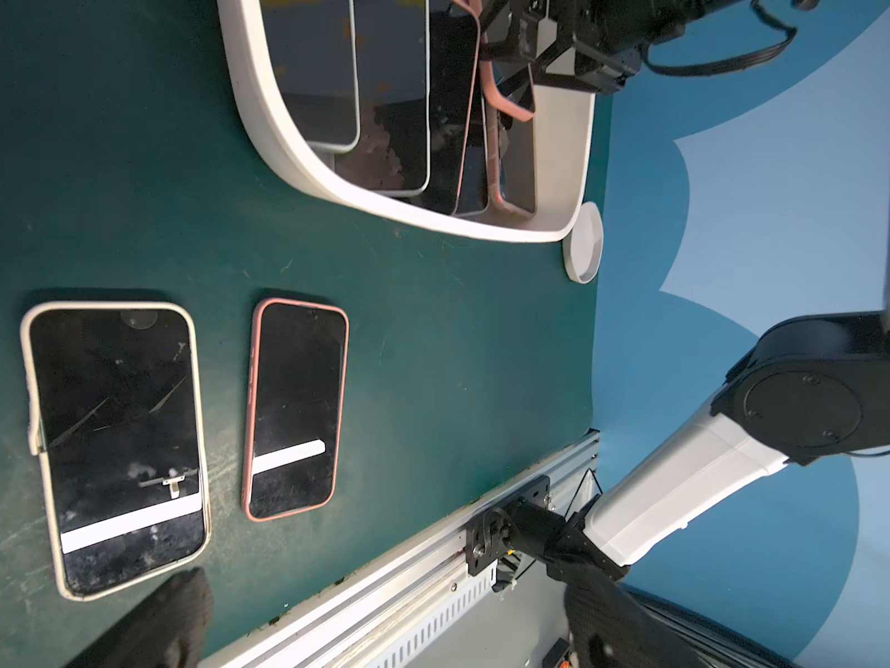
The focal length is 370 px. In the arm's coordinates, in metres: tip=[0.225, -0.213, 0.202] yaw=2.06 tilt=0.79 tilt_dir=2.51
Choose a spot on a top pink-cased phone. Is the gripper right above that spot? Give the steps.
Top pink-cased phone: at (275, 300)
Going straight down, the gripper lands at: (190, 408)
Gap right in the image ≈ 0.057 m
Gap up in the image ≈ 0.059 m
Image right, in the arm's axes = (cos(yaw), sin(yaw)) = (cos(2.06), sin(2.06)) = (-0.470, 0.883)
Image up, in the arm's axes = (-sin(yaw), cos(yaw)) = (-0.883, -0.470)
Move = gap right × image right + gap up × image up = 0.057 × (-0.470, 0.883) + 0.059 × (-0.883, -0.470) = (-0.079, 0.023) m
New position = tip + move = (0.225, -0.213) + (-0.079, 0.023) = (0.146, -0.190) m
Distance to move = √((-0.079)² + 0.023²) = 0.082 m
Lined up (within 0.02 m)? 0.082 ≥ 0.02, so no
